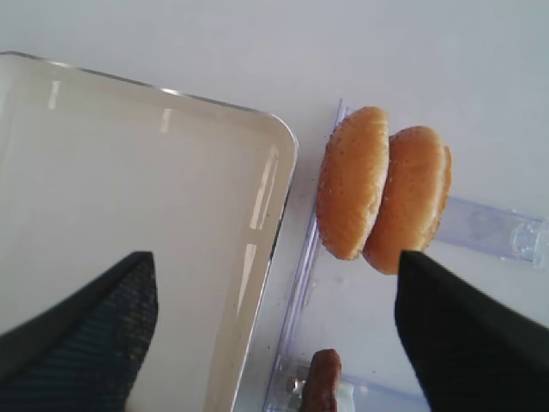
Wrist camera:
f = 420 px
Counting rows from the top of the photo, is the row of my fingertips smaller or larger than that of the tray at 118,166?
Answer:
larger
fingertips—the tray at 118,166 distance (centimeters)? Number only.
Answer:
24.5
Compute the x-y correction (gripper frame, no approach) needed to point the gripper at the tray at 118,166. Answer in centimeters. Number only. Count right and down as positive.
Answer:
-12.2, 3.5
